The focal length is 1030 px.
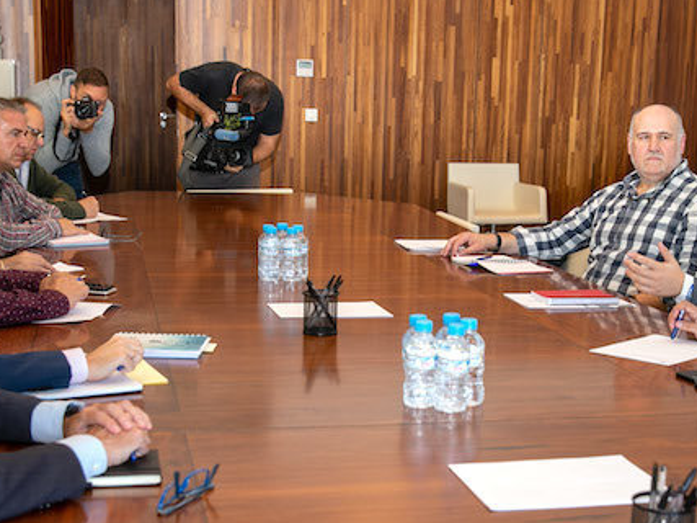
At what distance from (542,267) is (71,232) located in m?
1.95

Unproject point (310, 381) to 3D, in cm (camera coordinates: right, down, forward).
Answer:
(-8, 26, 224)

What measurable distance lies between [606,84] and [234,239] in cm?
553

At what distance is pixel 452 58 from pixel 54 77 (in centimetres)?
381

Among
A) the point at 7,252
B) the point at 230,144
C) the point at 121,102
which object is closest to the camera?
the point at 7,252

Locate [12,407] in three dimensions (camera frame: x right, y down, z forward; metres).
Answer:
(-0.59, 0.26, 1.82)

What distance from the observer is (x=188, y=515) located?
153 centimetres

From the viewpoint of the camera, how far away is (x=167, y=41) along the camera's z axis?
397 inches

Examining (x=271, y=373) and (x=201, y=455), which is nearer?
(x=201, y=455)

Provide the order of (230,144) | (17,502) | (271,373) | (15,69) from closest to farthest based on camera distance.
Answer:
(17,502)
(271,373)
(230,144)
(15,69)

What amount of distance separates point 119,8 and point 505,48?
12.4 ft

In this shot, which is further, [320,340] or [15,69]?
[15,69]

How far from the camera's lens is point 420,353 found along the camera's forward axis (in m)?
2.07

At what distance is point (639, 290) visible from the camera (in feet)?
11.5

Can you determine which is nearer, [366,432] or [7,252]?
[366,432]

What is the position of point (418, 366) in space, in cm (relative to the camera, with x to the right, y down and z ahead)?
(14, 21, 208)

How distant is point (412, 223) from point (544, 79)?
4.31 metres

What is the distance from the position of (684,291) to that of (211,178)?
3730mm

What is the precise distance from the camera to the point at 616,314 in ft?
9.93

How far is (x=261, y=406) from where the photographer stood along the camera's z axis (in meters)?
2.06

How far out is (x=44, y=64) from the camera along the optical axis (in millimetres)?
7294

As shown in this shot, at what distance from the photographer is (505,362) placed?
2435 millimetres

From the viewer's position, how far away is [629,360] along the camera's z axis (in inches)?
97.8
